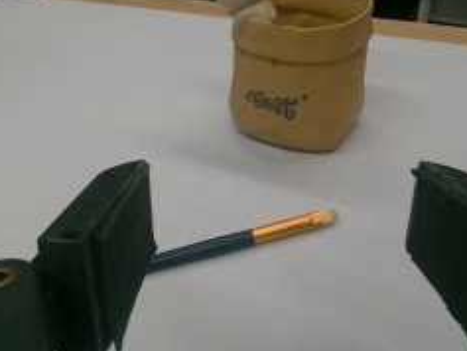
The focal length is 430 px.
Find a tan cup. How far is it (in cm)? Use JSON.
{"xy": [302, 54], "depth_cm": 21.8}
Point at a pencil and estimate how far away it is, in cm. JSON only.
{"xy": [243, 239], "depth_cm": 20.4}
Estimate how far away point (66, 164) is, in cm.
27.2
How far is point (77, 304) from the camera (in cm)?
7.2
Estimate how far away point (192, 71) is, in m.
0.361
